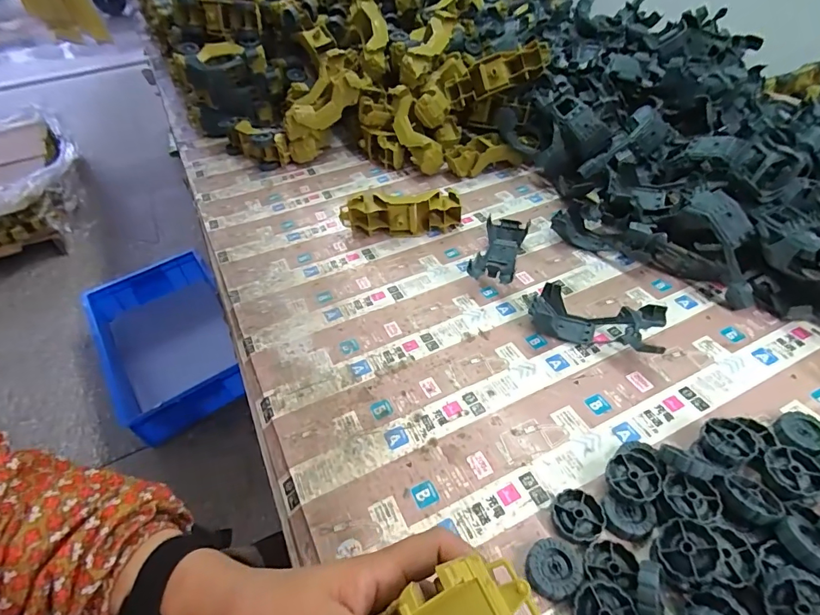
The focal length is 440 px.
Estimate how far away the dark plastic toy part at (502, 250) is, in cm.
58.4
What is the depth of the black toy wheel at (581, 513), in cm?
34.6
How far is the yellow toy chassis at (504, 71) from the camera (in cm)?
74.7
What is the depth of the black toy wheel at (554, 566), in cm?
32.3
